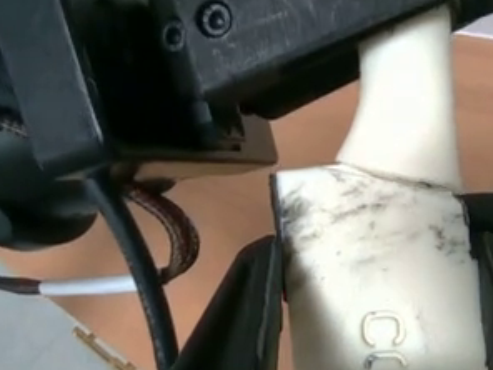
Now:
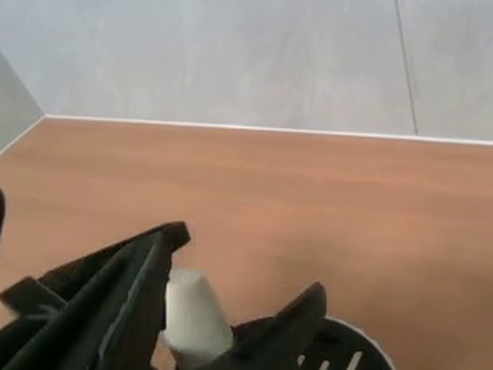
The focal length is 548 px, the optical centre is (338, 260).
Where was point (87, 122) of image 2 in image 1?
hidden
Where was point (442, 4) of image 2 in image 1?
out of view
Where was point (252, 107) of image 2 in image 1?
hidden
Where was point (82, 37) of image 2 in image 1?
out of view
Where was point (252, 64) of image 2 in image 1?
out of view
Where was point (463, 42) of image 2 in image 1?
out of view
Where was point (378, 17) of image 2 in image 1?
out of view
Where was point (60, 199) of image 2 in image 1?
hidden
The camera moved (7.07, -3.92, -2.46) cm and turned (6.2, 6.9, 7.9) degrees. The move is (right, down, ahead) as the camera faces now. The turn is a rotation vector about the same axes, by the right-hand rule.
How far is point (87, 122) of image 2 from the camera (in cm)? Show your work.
In image 1: hidden, so can't triangulate
Depth by eye ≈ 98.1 cm
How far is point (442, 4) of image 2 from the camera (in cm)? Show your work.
In image 1: out of view, so can't triangulate
Depth by eye ≈ 55.3 cm
